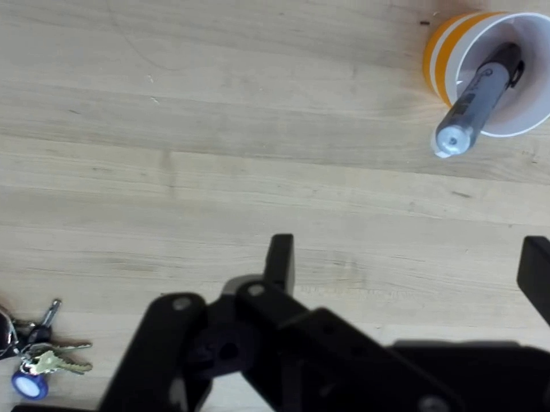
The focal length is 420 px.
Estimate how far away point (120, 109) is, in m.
0.318
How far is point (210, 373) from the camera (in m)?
0.113
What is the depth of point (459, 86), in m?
0.270
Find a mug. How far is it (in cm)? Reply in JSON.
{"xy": [542, 105], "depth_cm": 26.9}
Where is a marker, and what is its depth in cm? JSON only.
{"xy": [471, 105], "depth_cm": 22.4}
